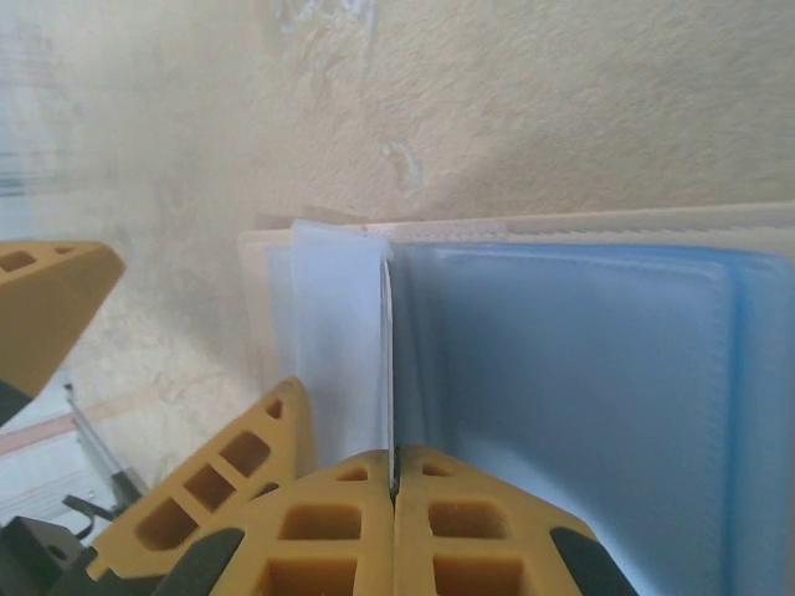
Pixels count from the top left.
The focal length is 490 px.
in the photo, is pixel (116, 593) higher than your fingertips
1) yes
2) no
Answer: 2
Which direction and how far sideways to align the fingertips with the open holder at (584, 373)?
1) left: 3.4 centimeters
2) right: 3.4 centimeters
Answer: 2
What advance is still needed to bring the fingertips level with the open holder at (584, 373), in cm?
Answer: 0.6 centimeters
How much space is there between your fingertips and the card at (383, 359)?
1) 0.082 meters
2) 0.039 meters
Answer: 2
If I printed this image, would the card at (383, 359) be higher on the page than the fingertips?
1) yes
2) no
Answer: 1
